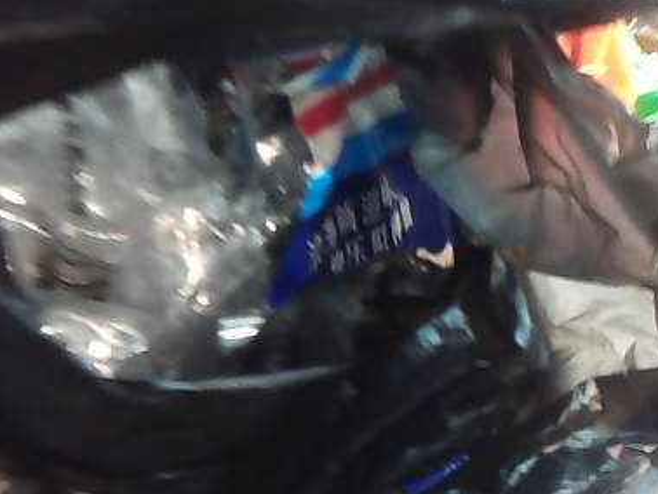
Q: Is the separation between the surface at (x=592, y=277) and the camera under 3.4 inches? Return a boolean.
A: false
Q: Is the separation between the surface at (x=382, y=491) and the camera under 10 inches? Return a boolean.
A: true
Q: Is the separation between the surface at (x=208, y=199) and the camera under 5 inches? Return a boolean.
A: false
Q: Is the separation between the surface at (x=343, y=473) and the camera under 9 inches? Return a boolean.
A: true
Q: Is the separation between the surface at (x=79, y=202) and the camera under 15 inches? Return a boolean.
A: true
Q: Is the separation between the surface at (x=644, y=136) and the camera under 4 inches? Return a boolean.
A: false
